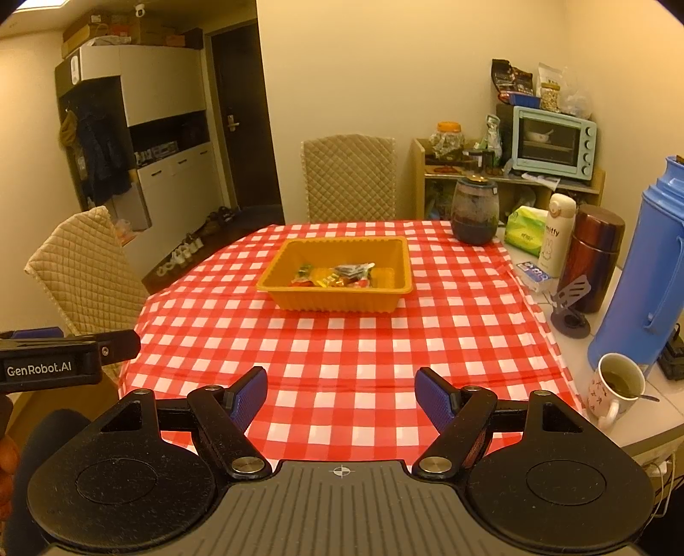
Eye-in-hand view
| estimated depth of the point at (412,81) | 1.282 meters. |
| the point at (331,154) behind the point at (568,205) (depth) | 0.825 meters. |
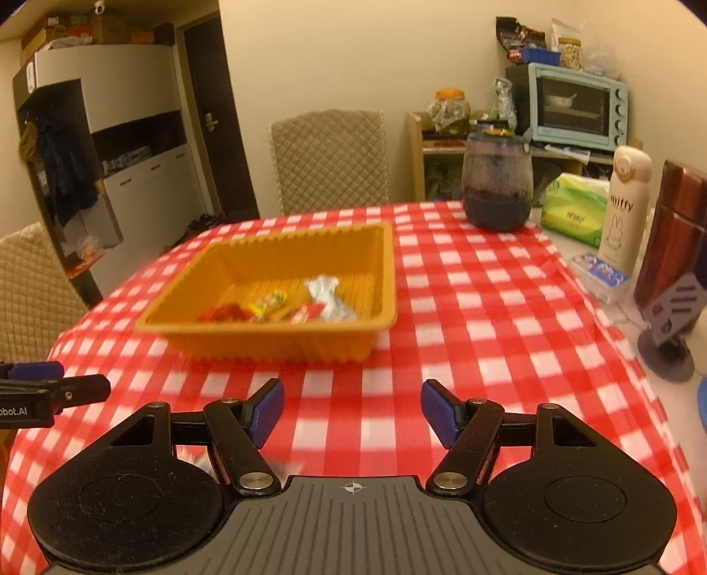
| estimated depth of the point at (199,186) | 2.868 meters. |
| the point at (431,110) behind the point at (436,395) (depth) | 0.949 meters. |
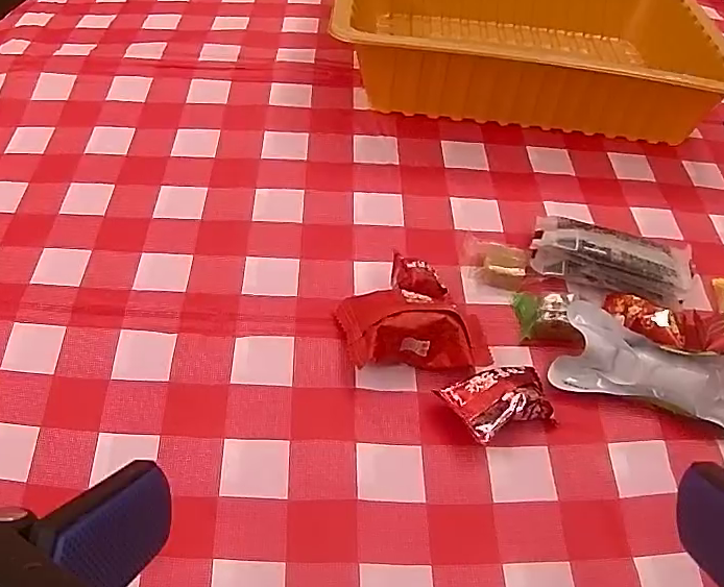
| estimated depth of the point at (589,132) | 0.488 meters. |
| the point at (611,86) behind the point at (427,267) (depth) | 0.079 meters. |
